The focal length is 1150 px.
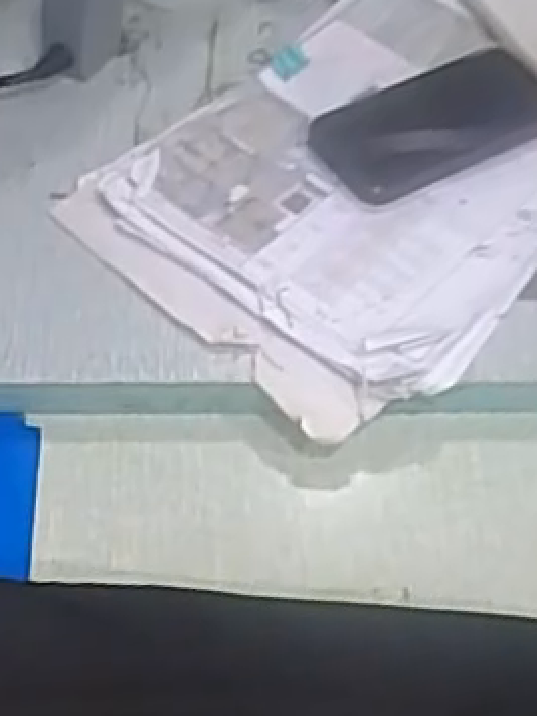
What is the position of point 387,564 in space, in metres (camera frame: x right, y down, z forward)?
(0.059, 0.102, 0.562)

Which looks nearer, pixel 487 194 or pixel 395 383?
pixel 395 383

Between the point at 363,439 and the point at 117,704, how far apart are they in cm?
20.5

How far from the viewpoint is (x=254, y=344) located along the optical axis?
0.60 m

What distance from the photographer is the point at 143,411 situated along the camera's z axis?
0.61m

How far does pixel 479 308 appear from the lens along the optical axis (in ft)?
2.06

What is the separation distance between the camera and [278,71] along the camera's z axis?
72.7cm

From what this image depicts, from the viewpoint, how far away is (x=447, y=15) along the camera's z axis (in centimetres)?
77.4

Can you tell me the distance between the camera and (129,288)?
624 millimetres

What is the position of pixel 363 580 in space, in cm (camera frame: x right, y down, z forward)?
(4.6, 10.9, 55.6)

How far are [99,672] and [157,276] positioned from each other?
229 mm

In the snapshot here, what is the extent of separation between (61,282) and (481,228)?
0.781 ft

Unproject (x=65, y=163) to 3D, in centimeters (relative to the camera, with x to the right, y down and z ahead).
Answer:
(-11.8, -11.1, 67.6)

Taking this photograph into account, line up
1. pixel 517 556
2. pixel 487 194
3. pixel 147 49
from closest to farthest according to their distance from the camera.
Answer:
1. pixel 517 556
2. pixel 487 194
3. pixel 147 49

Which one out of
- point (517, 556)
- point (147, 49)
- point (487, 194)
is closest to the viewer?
point (517, 556)

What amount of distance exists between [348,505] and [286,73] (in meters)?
0.29

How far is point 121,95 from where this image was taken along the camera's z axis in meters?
0.72

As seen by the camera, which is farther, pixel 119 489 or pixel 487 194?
pixel 487 194

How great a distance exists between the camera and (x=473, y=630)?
53.3cm

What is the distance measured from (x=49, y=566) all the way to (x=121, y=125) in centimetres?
27.8

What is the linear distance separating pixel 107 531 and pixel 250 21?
0.36 m

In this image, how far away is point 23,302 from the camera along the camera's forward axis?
0.61 m

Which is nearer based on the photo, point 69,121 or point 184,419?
point 184,419
